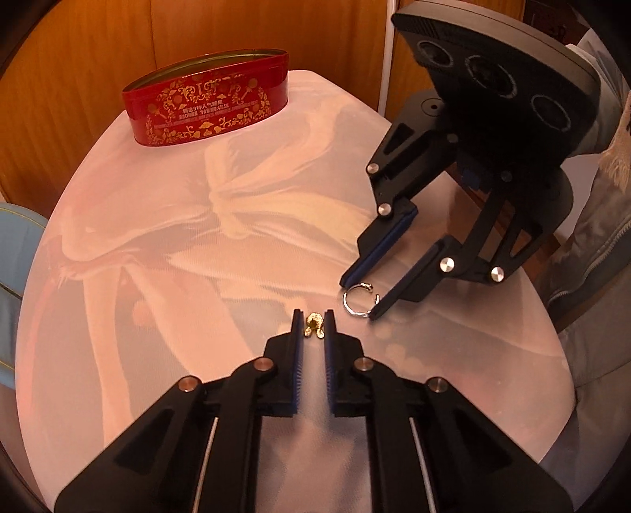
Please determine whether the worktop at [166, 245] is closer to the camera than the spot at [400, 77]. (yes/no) Yes.
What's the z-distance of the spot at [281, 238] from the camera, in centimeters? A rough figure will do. 16 cm.
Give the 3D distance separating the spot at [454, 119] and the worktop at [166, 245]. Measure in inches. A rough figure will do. 8 in.
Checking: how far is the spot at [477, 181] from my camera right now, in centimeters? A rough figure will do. 11 cm.
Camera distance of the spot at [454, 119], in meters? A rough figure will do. 0.11 m.
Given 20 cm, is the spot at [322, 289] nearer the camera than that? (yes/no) Yes.
